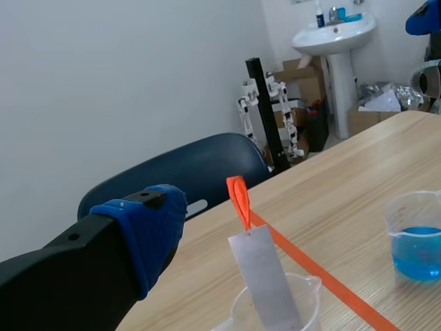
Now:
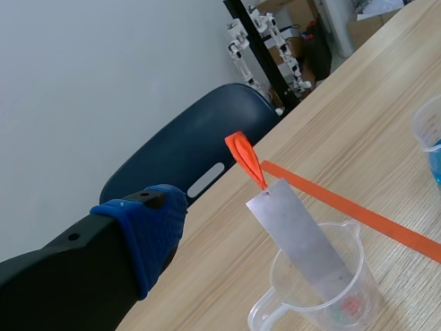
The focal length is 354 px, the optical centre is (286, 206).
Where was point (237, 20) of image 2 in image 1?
[253, 80]
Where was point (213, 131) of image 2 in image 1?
[207, 169]
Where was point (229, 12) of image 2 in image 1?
[248, 71]
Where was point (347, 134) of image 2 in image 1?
[327, 204]
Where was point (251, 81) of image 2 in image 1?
[250, 135]
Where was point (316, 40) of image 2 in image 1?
[318, 117]
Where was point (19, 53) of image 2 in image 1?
[48, 52]
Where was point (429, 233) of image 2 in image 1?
[378, 307]
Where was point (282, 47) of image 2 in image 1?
[287, 114]
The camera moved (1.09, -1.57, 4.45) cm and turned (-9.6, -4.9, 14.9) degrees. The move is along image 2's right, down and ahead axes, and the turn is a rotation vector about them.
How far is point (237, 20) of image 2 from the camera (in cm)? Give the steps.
Match in image 1: (253, 80)
Lens distortion: small
Without the rotation = (253, 80) rotated by (9.6, 4.9, -14.9) degrees = (240, 20)
Shift in x = 240 − 237 = 3 px, too small to triangulate
Estimated depth ≈ 176.3 cm
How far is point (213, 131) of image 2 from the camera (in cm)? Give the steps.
Match in image 1: (207, 169)
Lens distortion: small
Without the rotation = (207, 169) rotated by (9.6, 4.9, -14.9) degrees = (222, 127)
Shift in x = 222 − 213 = 9 px, too small to triangulate
Estimated depth ≈ 79.0 cm
